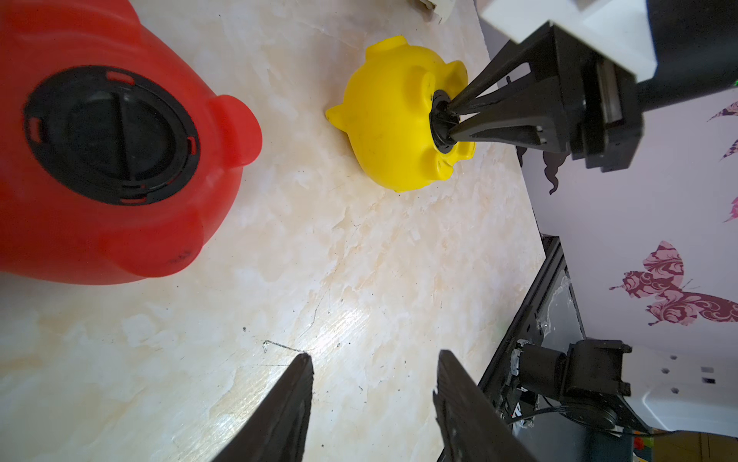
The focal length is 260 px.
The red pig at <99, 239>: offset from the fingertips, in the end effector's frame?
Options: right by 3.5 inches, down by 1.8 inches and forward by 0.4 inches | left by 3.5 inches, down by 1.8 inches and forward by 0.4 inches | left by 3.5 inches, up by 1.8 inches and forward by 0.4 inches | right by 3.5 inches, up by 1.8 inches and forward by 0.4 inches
left by 3.5 inches, up by 1.8 inches and forward by 0.4 inches
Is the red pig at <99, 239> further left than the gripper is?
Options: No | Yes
Yes
